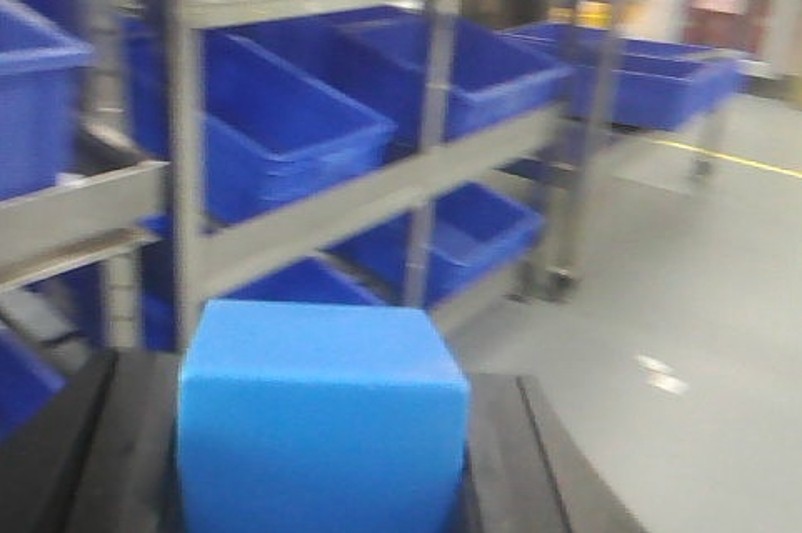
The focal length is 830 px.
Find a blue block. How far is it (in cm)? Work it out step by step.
Location: (320, 465)
Endpoints: (178, 466), (460, 477)
Size in pixels = √((460 − 178)² + (477 − 466)²) = 282 px
Real size ≈ 3.2 cm
Distance = focal length × real size ÷ size in pixels = 830 × 3.2 ÷ 282 = 9.4 cm
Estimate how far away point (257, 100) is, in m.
1.651
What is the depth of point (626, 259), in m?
2.552
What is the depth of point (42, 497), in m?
0.080
